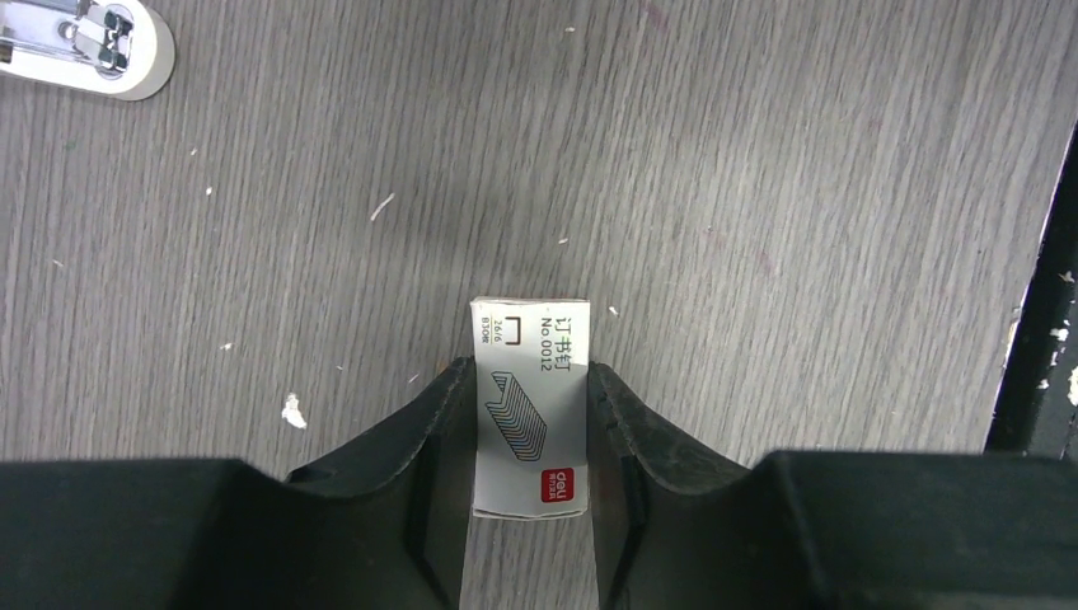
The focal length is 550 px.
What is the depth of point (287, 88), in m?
0.152
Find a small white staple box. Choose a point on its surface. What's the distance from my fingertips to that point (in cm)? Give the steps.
Where the fingertips would meet: at (529, 374), depth ≈ 14.9 cm
Small white staple box: at (530, 407), depth ≈ 13.7 cm
Forward = object depth − fingertip depth = 13.7 − 14.9 = -1.2 cm
Right of the fingertips ≈ 0.0 cm
Down from the fingertips ≈ 0.7 cm
Straight-line distance = √(forward² + right² + down²) = √((-1.2)² + 0.0² + 0.7²) = 1.4 cm
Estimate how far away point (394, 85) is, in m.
0.150
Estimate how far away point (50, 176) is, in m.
0.158
